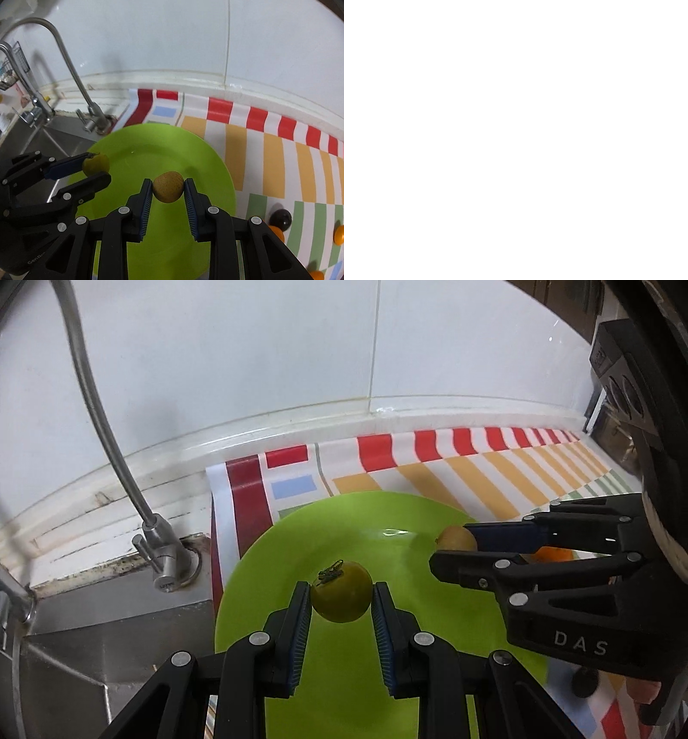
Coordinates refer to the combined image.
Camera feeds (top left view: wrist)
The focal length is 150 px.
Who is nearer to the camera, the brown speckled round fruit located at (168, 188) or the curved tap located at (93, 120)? The brown speckled round fruit
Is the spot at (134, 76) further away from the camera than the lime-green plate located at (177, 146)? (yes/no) Yes
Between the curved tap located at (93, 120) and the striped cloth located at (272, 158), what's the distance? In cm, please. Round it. ~31 cm
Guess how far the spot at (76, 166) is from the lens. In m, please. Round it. ~0.13 m
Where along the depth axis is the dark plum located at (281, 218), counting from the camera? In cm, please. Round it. ~11 cm
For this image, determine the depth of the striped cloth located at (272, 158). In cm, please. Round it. ~18 cm
